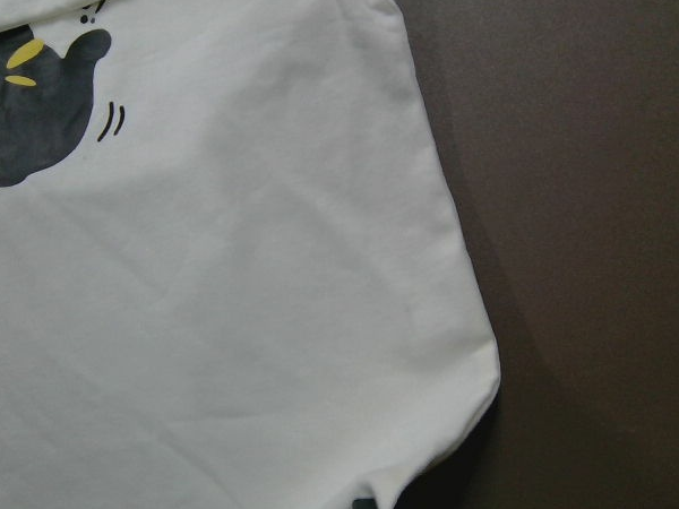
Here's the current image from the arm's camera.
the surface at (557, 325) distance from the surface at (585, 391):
1.0 in
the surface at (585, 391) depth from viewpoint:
7.7 in
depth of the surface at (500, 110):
8.5 in
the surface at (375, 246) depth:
8.7 in
